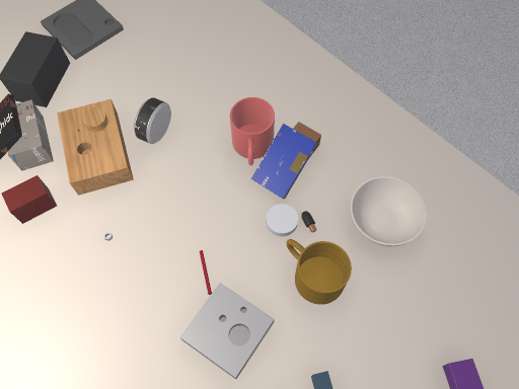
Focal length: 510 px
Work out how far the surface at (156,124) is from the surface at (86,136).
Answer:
0.134 meters.
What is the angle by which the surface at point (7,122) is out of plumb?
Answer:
53 deg.
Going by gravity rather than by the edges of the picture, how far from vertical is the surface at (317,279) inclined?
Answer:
90 deg.
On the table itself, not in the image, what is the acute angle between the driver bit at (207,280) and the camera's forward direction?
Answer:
14 deg.
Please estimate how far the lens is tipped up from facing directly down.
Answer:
26 deg.
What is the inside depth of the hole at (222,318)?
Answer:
0.019 meters.
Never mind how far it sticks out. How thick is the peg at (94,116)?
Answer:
0.043 meters.
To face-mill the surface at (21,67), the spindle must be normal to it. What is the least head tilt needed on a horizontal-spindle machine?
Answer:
90 deg.
